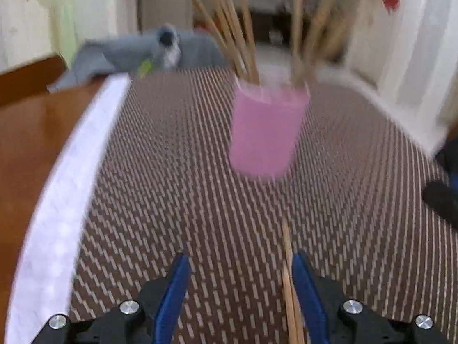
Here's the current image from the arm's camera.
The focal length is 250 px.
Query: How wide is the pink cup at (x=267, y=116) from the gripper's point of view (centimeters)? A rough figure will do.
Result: That'd be about 7 centimeters.
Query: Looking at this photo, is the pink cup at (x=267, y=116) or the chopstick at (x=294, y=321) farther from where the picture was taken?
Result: It's the pink cup.
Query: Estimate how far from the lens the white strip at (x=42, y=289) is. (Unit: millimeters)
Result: Somewhere near 169 millimeters.
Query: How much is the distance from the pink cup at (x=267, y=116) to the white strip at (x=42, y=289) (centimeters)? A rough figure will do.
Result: My estimate is 27 centimeters.
